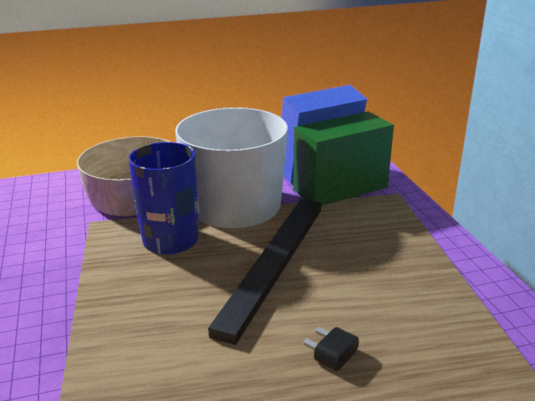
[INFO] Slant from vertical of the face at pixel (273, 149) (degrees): 2
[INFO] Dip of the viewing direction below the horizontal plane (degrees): 29
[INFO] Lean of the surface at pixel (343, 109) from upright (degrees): 10
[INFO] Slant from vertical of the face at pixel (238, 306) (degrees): 90
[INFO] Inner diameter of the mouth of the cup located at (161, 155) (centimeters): 8
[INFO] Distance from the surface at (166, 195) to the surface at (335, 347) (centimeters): 28
